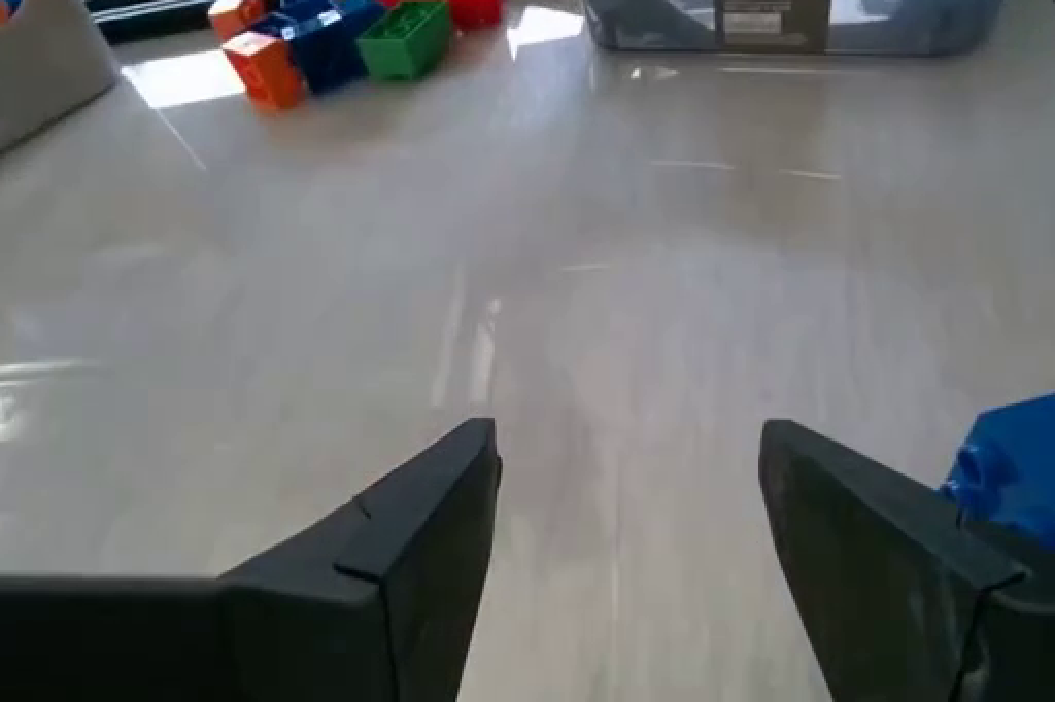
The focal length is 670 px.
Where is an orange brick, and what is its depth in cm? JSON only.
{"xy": [240, 5], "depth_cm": 40.0}
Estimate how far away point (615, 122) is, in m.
0.29
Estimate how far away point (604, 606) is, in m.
0.15
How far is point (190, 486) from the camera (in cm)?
20.3
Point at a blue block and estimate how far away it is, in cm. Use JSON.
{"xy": [322, 42], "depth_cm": 35.1}
